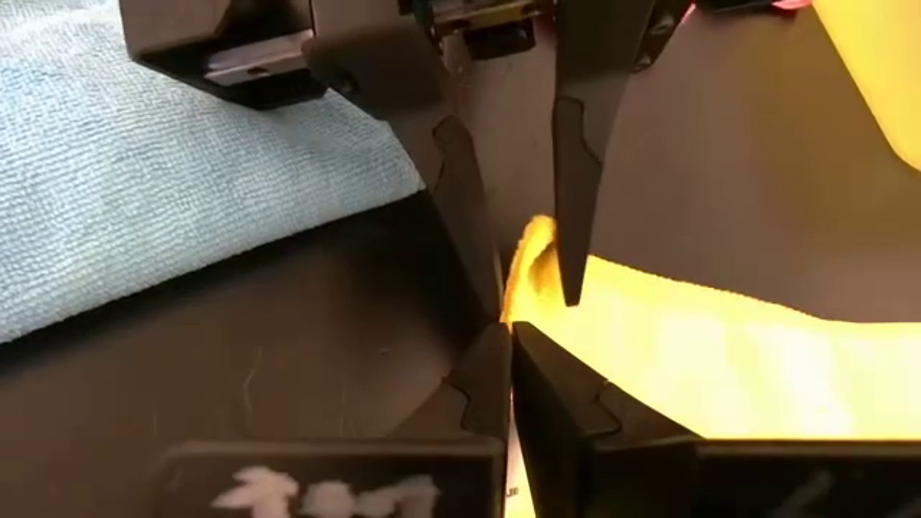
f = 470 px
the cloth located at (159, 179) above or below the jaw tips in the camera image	above
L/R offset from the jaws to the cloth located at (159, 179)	left: 3.9 in
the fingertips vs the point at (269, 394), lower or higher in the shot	higher
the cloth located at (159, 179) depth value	5.3 in
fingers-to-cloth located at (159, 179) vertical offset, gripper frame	up: 1.2 in
